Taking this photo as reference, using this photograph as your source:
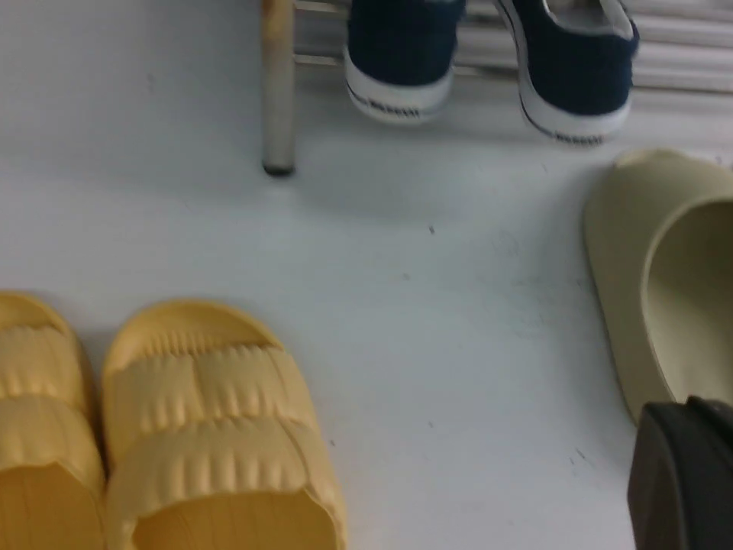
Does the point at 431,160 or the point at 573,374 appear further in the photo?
the point at 431,160

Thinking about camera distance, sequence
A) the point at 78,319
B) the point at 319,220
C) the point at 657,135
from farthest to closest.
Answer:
the point at 657,135 > the point at 319,220 > the point at 78,319

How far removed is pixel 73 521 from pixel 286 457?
3.95 inches

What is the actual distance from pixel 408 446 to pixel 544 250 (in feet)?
0.612

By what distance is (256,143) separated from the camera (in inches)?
20.59

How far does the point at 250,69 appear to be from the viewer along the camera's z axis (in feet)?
1.896

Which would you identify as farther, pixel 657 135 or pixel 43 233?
pixel 657 135

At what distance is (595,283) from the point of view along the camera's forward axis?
469 mm

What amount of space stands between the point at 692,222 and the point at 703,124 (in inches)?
8.23

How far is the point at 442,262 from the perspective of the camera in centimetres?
46.8

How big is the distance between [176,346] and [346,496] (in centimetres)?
12.2

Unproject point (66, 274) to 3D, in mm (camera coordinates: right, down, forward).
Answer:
(-179, 0, 430)

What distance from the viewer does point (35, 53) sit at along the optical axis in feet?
1.841

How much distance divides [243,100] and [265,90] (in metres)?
0.118

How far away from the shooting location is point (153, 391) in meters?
0.327

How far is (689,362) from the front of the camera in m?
0.416

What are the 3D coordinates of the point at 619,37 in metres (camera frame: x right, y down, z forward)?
(0.142, -0.133, 0.381)

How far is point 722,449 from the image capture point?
0.096 meters

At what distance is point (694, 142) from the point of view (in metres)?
0.582

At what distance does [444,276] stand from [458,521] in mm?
164

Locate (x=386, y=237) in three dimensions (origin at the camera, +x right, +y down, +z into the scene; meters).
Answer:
(0.014, -0.026, 0.477)

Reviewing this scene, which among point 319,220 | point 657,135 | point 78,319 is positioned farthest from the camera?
point 657,135

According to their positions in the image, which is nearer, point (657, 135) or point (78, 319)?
point (78, 319)
